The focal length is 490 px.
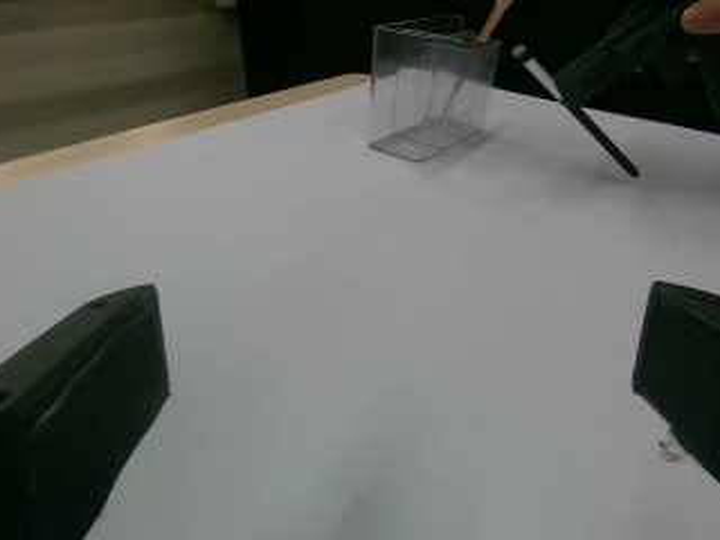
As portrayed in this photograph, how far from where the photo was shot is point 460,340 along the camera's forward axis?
240 mm

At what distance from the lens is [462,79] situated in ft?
1.38

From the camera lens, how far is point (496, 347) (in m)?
0.24

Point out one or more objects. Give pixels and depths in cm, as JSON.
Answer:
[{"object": "organiser", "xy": [433, 88], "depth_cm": 39.0}, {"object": "slanted held brush", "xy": [595, 129], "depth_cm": 39.5}]

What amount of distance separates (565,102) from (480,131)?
13.0 centimetres

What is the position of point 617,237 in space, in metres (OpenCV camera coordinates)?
(0.176, -0.022, 0.335)

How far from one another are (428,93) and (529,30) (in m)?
0.56

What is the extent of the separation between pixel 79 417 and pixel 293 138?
417 mm

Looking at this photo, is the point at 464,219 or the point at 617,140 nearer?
the point at 464,219

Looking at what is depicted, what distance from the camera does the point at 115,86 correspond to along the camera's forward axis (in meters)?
1.47

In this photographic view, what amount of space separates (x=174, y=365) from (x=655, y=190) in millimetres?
392

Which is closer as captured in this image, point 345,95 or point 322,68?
point 345,95

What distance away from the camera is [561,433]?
0.651 ft

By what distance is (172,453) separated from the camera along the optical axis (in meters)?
0.18

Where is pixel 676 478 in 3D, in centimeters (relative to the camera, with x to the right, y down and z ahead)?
(11.9, 7.9, 18.5)

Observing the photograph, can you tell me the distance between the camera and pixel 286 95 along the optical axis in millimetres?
628

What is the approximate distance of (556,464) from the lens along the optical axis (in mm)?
186

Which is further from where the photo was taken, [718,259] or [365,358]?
[718,259]
